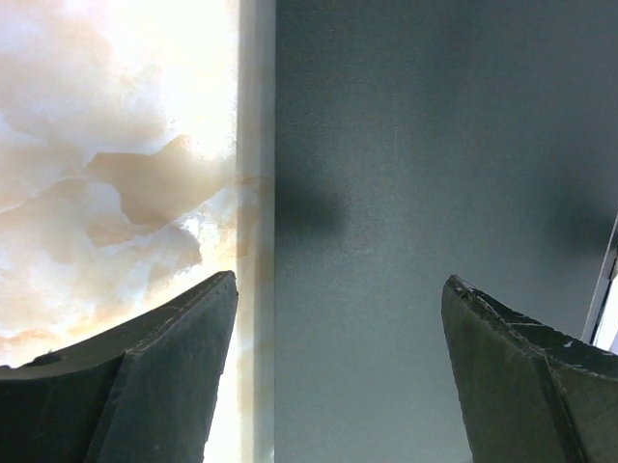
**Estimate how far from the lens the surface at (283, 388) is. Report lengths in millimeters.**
Somewhere near 205 mm.

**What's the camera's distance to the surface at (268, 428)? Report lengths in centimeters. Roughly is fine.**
It's about 21 cm away.

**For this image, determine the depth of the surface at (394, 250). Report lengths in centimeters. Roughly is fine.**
I'd estimate 20 cm.

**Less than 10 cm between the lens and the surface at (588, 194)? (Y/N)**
N

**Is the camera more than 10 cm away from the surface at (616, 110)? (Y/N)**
Y

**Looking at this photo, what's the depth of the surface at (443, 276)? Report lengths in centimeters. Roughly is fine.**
Close to 22 cm.

